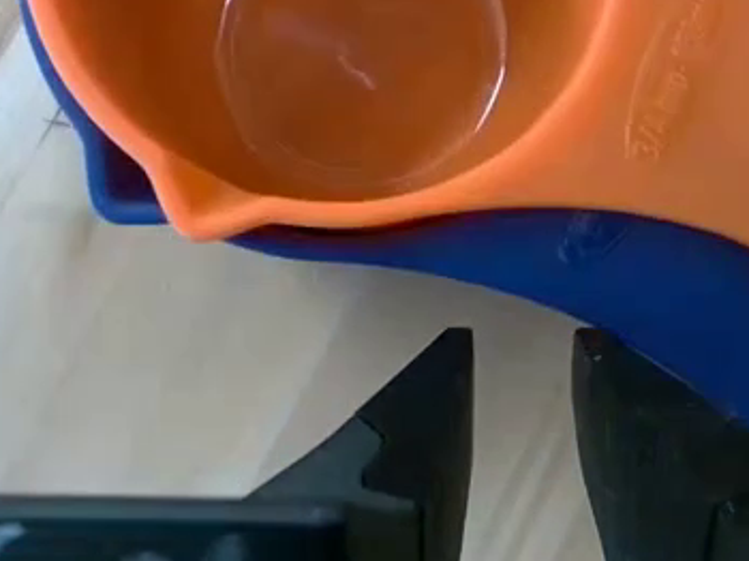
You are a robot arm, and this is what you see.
(1) With respect to the gripper, is the dark blue plastic measuring cup near 636,281 located on the left or on the right?
Solution: right
(2) Does the orange plastic measuring cup near 403,54 lie closer than 11 centimeters to the tips of the claw? (Y/N)
Solution: Y
(3) From the wrist camera's point of view, how high or low is the dark blue plastic measuring cup near 636,281 relative to the gripper's aim?
Solution: 1.7 centimeters up
